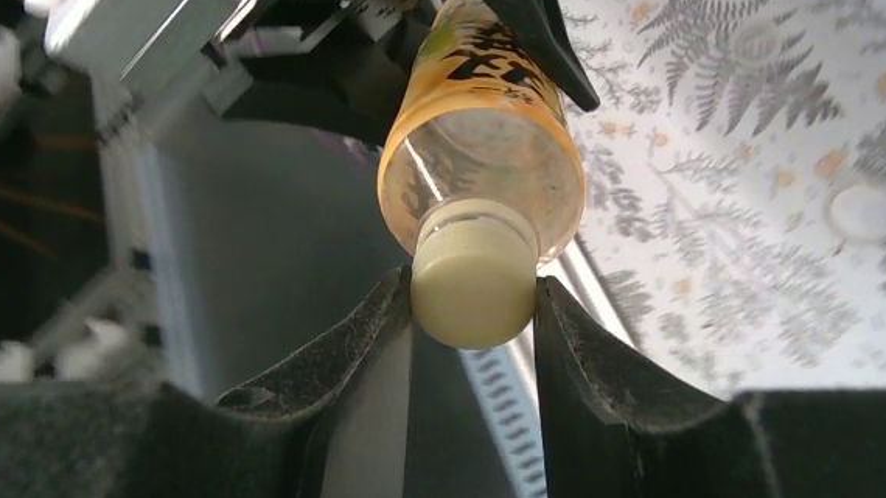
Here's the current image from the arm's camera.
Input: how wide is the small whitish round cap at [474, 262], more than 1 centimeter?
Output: Yes.
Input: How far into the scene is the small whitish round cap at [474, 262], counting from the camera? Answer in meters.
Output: 0.134 meters.
